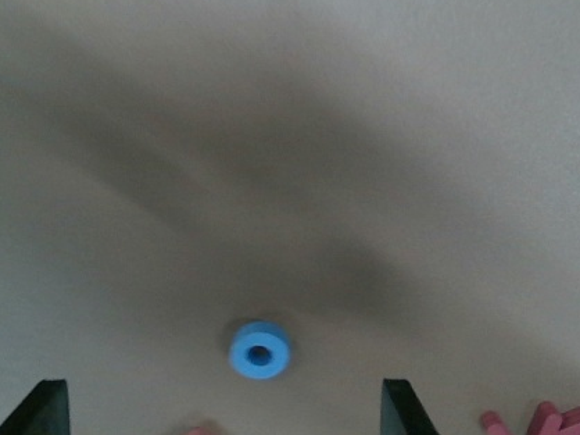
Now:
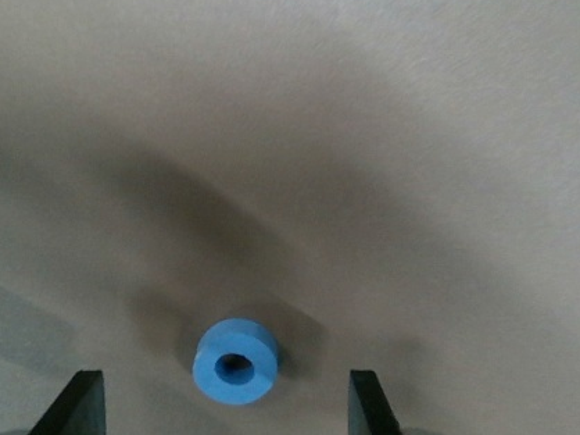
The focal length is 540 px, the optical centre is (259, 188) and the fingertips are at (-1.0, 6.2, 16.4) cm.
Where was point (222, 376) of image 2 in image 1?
[250, 361]
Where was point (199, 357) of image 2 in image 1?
[232, 349]
